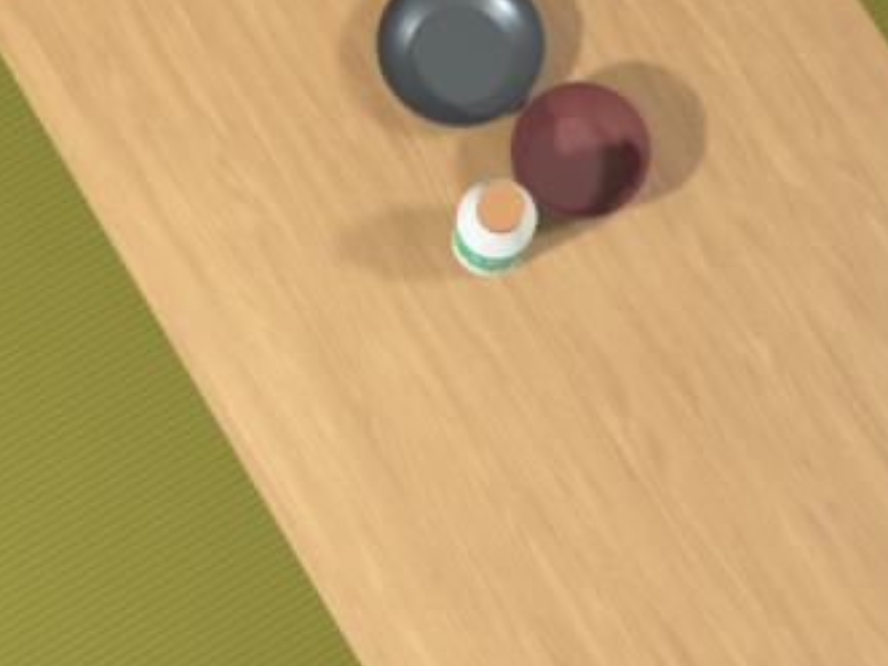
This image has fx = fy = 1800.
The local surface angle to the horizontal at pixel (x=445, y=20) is 2°.
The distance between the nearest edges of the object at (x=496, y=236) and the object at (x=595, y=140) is 0.2 in.
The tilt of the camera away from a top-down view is 9°.
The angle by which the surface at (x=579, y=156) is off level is 0°.
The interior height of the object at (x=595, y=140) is 1.4 in.
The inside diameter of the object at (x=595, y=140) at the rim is 3.6 in.
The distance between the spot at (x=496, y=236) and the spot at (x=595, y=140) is 5.4 in.
